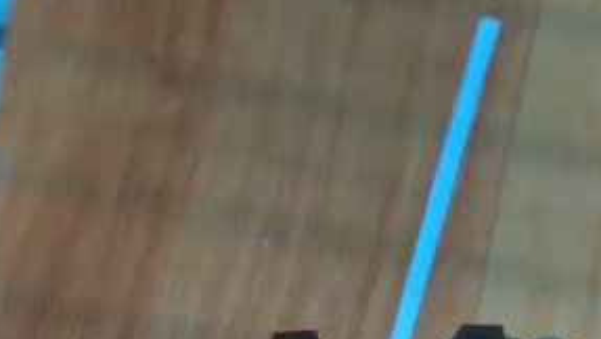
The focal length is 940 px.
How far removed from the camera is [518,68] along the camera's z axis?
0.29 meters

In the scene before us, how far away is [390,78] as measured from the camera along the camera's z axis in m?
0.29

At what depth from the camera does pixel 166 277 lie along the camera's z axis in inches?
12.16

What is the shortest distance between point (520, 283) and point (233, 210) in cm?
9.3

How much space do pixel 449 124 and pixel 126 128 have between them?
0.334 feet

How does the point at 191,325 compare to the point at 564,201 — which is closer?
the point at 564,201

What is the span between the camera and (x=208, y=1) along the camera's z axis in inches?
11.74

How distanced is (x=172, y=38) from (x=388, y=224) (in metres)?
0.09

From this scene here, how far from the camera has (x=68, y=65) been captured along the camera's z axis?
1.005 ft

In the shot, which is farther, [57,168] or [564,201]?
[57,168]

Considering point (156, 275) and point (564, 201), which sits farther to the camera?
point (156, 275)

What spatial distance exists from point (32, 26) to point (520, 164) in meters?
0.16

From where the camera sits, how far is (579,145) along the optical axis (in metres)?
0.29

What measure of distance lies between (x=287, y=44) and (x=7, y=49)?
0.09 m

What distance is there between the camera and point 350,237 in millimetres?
299

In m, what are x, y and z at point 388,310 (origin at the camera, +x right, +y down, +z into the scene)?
(0.028, 0.044, 0.300)

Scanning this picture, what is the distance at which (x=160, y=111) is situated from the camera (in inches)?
11.96

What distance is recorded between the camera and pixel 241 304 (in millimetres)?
306

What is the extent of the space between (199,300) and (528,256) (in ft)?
0.34

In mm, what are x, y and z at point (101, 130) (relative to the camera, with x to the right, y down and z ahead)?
(-63, -13, 307)

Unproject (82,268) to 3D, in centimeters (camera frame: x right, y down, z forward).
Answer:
(-6.9, 3.1, 31.2)
